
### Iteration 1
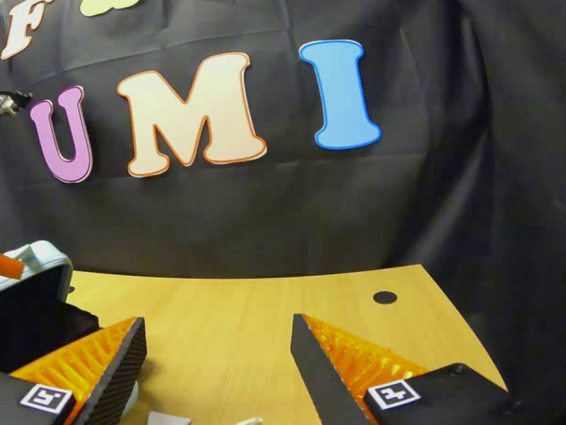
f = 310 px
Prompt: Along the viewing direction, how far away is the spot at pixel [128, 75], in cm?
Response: 64.4 centimeters

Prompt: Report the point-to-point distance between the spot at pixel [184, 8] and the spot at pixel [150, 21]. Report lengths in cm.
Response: 10.5 centimeters


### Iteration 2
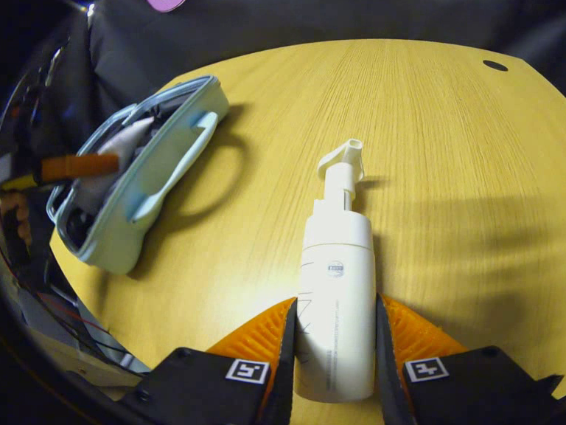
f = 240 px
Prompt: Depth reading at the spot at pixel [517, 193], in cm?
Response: 13.1 centimeters

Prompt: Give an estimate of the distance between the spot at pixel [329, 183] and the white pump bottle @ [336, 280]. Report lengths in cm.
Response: 7.8 centimeters

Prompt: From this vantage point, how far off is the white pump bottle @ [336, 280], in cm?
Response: 11.9 centimeters

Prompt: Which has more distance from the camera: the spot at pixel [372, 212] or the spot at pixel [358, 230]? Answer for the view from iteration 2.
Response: the spot at pixel [372, 212]

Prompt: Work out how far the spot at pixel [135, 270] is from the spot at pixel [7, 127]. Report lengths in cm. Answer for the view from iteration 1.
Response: 75.5 centimeters

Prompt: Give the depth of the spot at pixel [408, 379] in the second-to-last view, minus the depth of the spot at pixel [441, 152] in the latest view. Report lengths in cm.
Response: -10.0 centimeters

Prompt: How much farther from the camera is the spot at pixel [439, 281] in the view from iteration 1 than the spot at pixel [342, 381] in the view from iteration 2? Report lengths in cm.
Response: 72.2 centimeters

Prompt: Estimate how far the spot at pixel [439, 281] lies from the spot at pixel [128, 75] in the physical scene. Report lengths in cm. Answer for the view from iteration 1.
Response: 113.0 centimeters

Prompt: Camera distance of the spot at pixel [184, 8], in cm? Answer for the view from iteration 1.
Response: 60.6 centimeters

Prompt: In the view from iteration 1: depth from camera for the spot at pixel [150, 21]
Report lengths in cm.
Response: 60.9 centimeters

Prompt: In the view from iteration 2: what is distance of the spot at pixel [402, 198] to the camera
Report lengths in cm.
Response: 17.5 centimeters

